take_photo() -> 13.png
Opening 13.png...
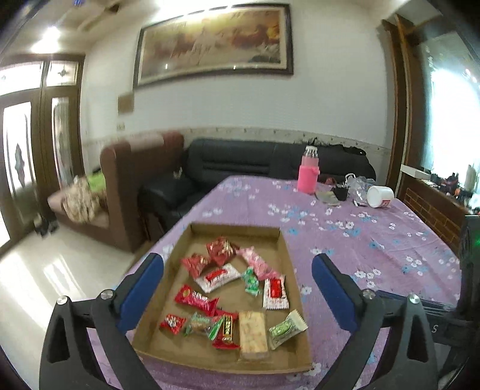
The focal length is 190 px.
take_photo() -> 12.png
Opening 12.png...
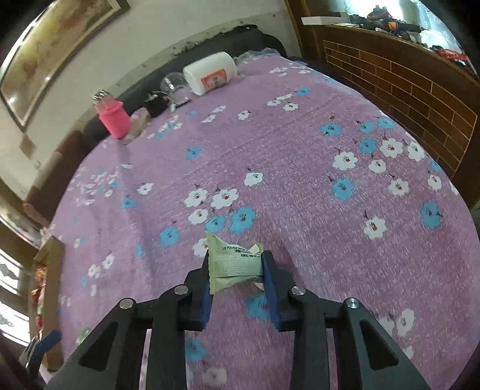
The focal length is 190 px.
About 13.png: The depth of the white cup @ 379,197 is 21.7 inches.
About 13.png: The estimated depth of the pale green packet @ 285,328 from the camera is 7.3 inches.
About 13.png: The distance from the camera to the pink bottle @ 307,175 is 26.3 inches.
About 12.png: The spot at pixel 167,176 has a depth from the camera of 9.3 inches.
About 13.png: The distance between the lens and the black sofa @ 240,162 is 64.6 inches.
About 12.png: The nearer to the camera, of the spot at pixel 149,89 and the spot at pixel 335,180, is the spot at pixel 335,180.
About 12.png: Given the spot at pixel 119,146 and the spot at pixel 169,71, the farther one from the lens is the spot at pixel 169,71.
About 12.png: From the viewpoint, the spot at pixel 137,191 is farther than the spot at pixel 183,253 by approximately 3.3 inches.
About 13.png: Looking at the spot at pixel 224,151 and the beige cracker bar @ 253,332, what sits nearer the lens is the beige cracker bar @ 253,332.
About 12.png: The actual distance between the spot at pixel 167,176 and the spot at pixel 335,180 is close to 8.0 inches.
